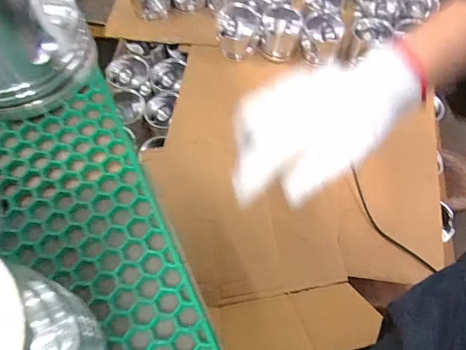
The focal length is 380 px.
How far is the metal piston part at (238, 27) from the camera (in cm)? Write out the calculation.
Opposite edges: (237, 1), (237, 60)
Real size ~ 12.4 cm
Size in pixels = 60 - 1 = 59 px
Depth = focal length * real size / size in pixels = 380 * 12.4 / 59 = 79.9 cm
